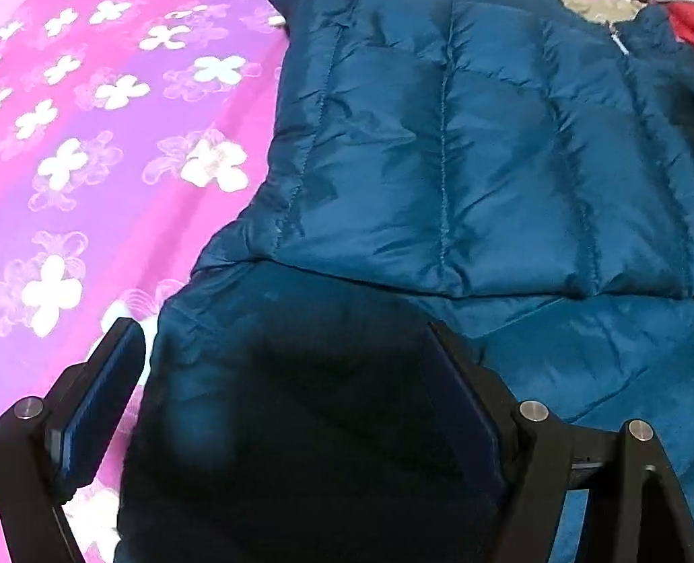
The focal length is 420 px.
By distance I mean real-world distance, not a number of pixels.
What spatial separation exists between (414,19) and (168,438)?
0.23 metres

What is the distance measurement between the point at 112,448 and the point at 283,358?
0.269 feet

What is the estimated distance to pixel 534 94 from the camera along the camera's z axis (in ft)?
0.61

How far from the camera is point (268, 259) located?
0.16 metres

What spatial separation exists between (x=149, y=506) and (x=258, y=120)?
20.3 cm

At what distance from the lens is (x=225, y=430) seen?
125 mm

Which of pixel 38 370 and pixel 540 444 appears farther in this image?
pixel 38 370

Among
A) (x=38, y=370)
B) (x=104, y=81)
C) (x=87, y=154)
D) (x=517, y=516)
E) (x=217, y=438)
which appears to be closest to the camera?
(x=517, y=516)

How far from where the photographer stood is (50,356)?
0.15 metres

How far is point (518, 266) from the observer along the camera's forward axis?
0.15 metres

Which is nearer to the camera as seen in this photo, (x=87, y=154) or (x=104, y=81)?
(x=87, y=154)

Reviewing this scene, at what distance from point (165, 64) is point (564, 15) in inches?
12.88

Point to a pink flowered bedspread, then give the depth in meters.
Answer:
(50, 134), 0.217 meters

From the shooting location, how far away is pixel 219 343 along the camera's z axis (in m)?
0.14

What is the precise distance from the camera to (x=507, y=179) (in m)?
0.16

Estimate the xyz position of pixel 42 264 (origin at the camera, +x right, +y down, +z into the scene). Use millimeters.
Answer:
(-156, -4, 173)

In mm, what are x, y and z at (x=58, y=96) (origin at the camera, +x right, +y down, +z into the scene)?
(-216, -136, 235)

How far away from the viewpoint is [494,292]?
15.1 cm
